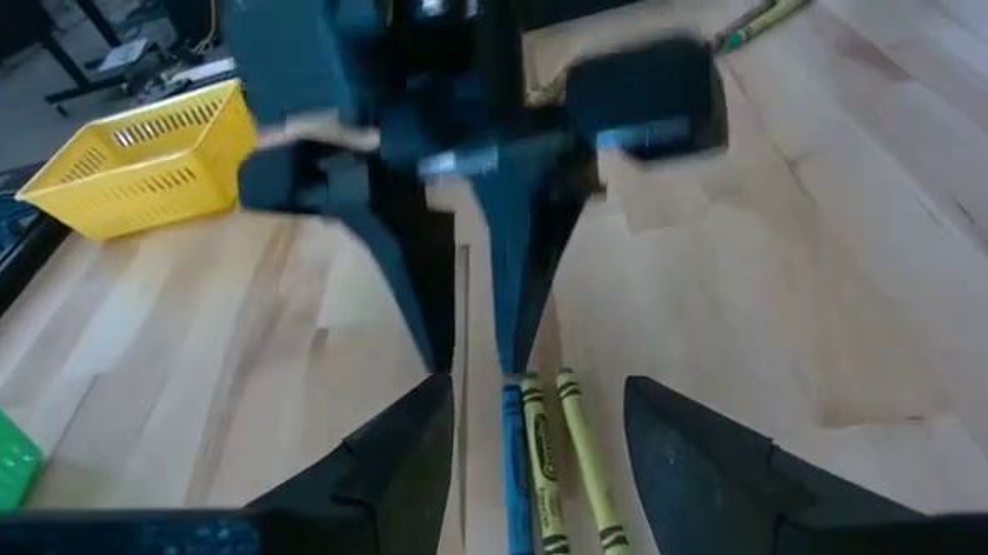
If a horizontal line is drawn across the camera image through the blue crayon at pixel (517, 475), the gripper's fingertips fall above it.
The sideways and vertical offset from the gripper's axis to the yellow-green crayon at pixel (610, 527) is 1.2 inches to the right and 3.1 inches down.
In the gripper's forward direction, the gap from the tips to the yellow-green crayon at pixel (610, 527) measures 1.9 inches.
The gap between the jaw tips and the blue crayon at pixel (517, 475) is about 4.1 inches.
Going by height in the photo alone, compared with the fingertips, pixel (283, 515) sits lower.
